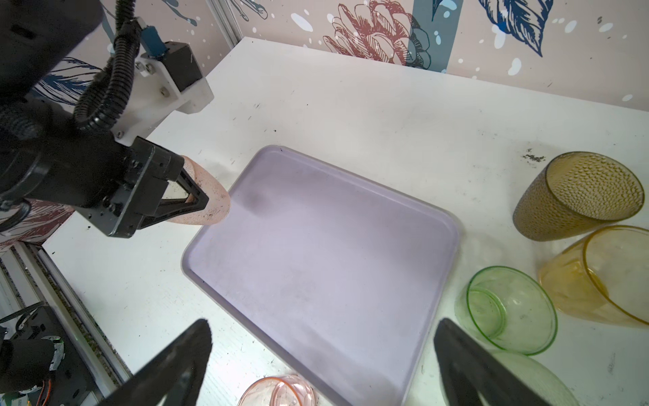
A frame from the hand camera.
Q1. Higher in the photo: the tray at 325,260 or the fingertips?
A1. The tray at 325,260.

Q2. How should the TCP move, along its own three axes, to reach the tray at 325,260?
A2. 0.006 m to the right, 0.146 m down, 0.209 m forward.

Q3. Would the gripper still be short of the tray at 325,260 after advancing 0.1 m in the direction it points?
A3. Yes.

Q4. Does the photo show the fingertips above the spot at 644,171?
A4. No.

